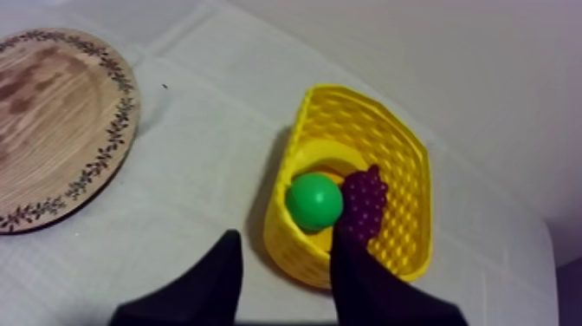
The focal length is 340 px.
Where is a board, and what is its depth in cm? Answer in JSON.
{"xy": [53, 121], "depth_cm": 30.9}
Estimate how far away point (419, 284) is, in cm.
41.7
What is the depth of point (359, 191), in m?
0.393
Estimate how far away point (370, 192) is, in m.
0.396
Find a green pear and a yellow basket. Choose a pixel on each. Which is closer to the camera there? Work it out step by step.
Green pear: pixel (314, 201), depth ~ 34.9 cm
Yellow basket: pixel (408, 147), depth ~ 41.2 cm
Compare the depths: 34.9 < 41.2
Closer: green pear
